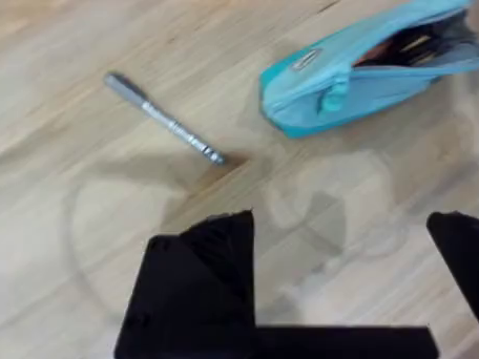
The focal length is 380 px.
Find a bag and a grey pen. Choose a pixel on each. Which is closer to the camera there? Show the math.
Bag: at (355, 59), depth ≈ 32.1 cm
Grey pen: at (117, 82), depth ≈ 37.2 cm
Depths: 32.1 < 37.2
Closer to the camera: bag
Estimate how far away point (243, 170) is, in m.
0.40
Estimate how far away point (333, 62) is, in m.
0.32
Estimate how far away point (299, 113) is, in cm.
36.5
